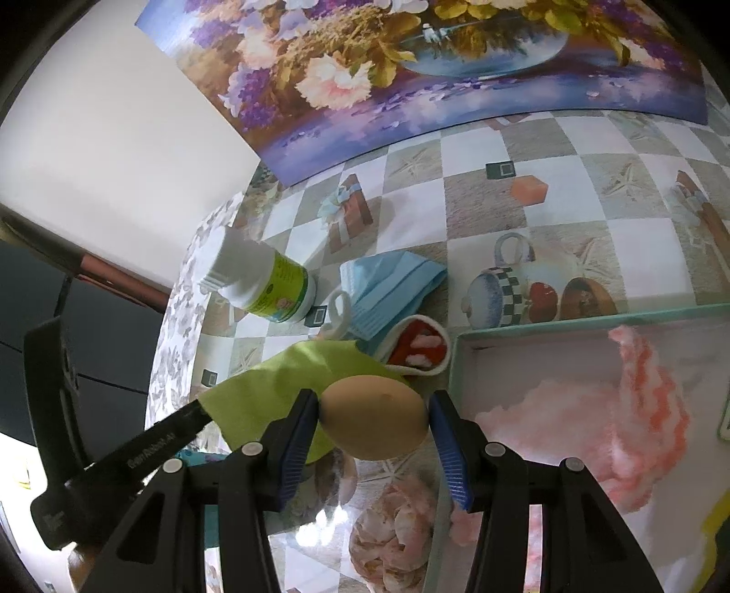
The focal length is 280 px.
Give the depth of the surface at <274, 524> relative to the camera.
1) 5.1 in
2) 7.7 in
2)

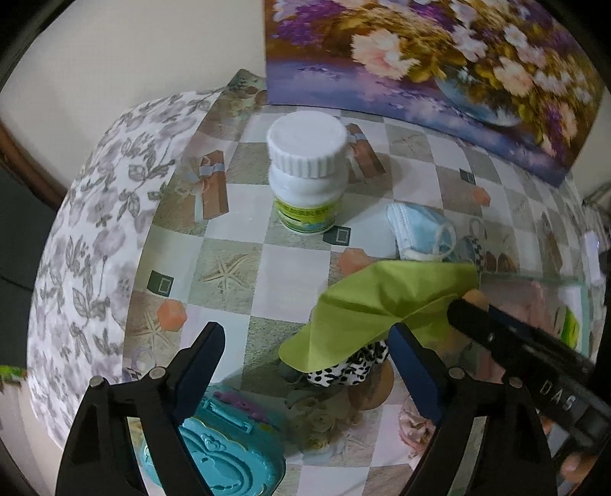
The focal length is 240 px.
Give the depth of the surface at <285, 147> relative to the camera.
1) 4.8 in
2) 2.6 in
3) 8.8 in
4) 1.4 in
1)

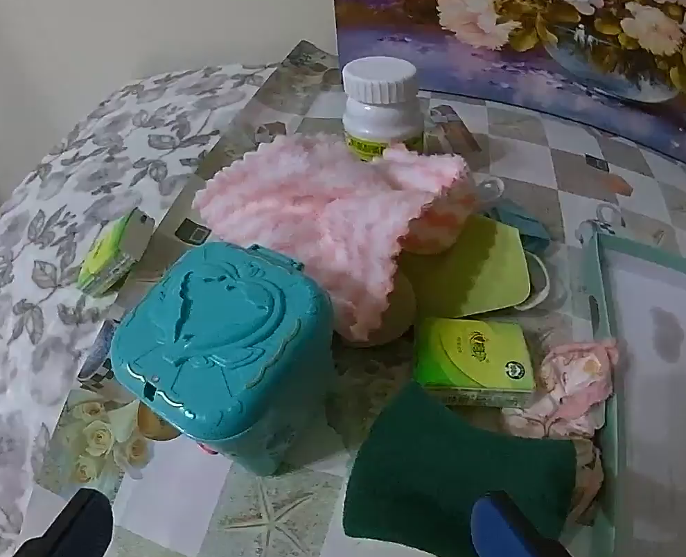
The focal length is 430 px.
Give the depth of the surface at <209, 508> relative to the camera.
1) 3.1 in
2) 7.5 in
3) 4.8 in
2)

